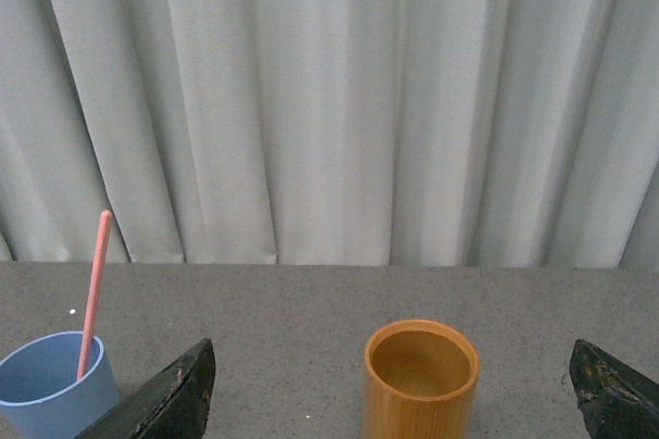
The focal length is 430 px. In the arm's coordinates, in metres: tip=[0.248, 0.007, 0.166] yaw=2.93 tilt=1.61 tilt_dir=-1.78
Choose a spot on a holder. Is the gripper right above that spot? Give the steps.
Holder: at (421, 410)
Going straight down, the gripper lands: below the image
Offset right in the image ≈ 0.036 m
Offset up in the image ≈ 0.129 m
Image right, in the arm's axes = (cos(yaw), sin(yaw)) = (cos(2.93), sin(2.93)) = (-0.978, 0.210)
Image up, in the arm's axes = (-sin(yaw), cos(yaw)) = (-0.210, -0.978)
Move = offset right × image right + offset up × image up = 0.036 × (-0.978, 0.210) + 0.129 × (-0.210, -0.978) = (-0.062, -0.119) m
New position = tip + move = (0.248, 0.007) + (-0.062, -0.119) = (0.186, -0.112) m
Distance to move = √((-0.062)² + (-0.119)²) = 0.134 m
Lined up (within 0.02 m)? 0.134 ≥ 0.02, so no
